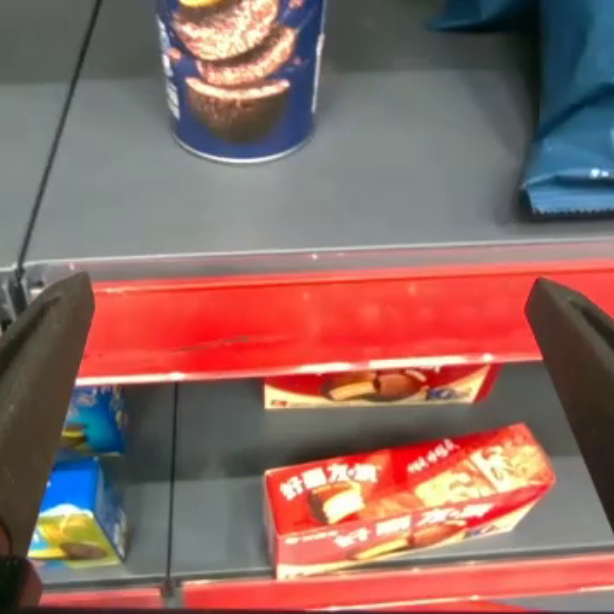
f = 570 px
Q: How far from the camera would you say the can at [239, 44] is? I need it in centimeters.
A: 20 centimeters
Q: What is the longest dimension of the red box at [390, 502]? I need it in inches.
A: 9 inches
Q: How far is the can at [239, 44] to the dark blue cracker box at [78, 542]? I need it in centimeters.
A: 40 centimeters
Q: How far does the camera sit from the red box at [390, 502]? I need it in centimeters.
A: 44 centimeters
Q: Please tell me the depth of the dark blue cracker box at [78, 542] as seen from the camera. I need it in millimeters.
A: 449 millimeters
